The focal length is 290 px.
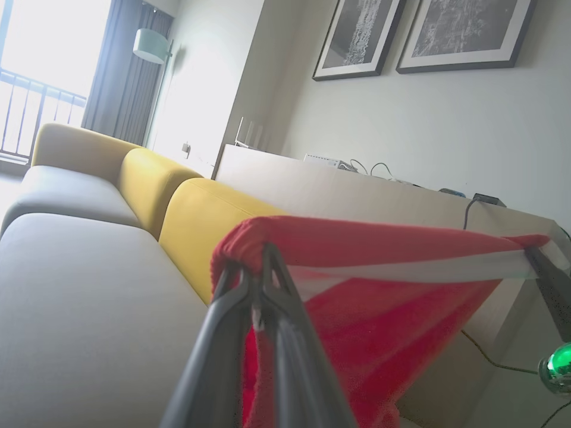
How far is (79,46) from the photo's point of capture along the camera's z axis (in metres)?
2.293

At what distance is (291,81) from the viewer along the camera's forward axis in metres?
1.764

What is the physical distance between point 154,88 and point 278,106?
5.254ft

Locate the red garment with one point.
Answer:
(384, 315)

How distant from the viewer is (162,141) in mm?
2574

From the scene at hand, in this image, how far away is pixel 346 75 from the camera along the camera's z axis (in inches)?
56.45

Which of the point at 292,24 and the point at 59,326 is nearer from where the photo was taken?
the point at 59,326

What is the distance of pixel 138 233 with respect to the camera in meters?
1.140

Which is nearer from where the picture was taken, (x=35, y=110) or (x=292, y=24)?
(x=292, y=24)

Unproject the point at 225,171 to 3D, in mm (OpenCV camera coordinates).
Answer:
(-358, -252, 1679)

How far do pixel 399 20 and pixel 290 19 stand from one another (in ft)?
2.530

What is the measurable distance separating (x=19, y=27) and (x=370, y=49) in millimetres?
2752

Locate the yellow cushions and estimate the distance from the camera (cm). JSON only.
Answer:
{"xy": [206, 220], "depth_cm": 112.0}

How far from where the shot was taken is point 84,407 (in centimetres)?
41.0

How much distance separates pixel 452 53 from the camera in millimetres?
1096

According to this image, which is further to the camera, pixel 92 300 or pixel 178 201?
pixel 178 201

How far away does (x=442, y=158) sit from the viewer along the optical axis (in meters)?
1.066

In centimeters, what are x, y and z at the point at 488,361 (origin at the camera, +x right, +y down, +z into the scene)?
(43.9, 32.0, 67.5)

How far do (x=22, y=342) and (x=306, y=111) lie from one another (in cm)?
152.4
